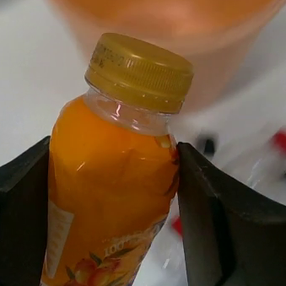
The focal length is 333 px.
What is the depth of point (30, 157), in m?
0.117
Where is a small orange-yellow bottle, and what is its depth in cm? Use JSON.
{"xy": [109, 191], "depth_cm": 11.3}
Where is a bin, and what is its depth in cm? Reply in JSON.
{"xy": [232, 48], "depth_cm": 29.9}
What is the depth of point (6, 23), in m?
0.521
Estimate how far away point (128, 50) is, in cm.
11.5
